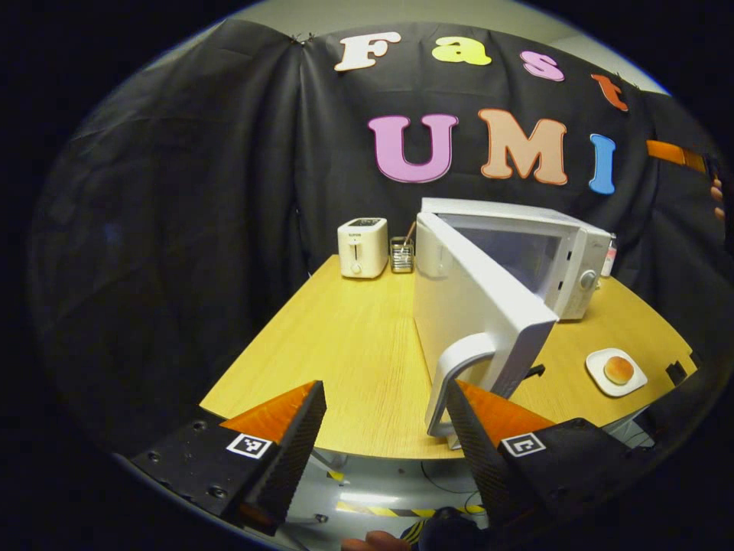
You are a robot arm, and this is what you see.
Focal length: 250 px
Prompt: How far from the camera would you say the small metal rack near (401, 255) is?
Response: 73.0cm

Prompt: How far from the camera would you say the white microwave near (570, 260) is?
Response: 38.4cm

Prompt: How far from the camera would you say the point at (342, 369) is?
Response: 38.2cm

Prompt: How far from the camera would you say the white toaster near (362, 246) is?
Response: 66.8cm

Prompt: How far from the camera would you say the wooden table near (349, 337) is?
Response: 46.5cm

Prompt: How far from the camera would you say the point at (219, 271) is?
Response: 55.9cm

